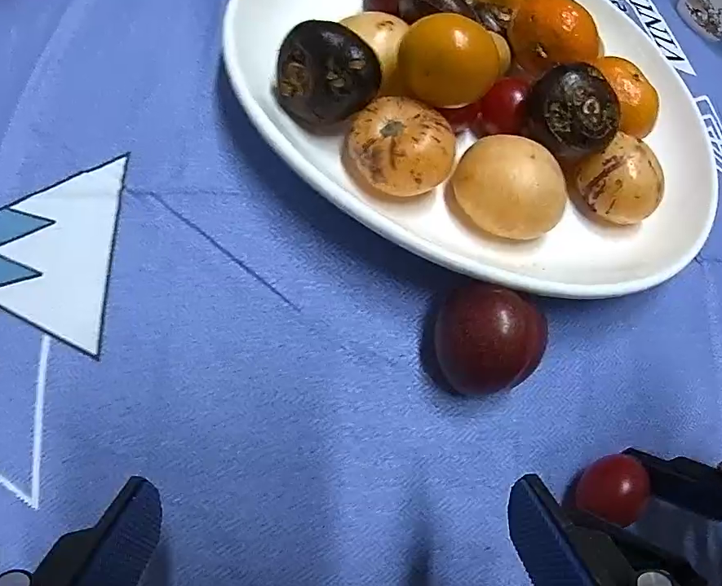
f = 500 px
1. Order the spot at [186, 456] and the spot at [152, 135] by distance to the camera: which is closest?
spot at [186, 456]
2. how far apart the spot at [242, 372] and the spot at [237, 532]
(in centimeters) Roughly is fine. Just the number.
6
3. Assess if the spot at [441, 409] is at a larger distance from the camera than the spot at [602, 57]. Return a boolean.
False
